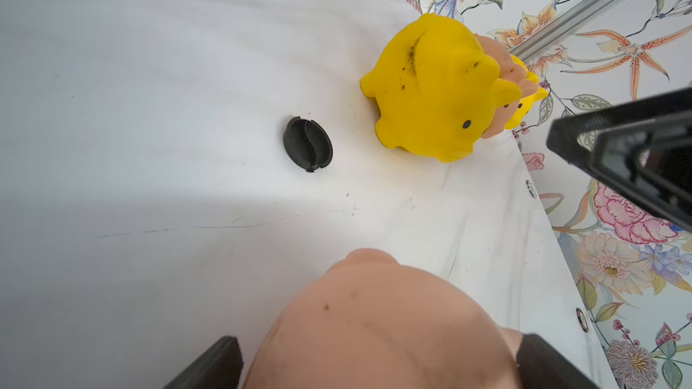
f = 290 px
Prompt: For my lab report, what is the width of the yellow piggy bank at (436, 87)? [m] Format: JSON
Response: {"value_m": 0.105}

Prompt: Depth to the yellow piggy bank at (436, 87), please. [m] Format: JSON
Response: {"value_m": 0.210}

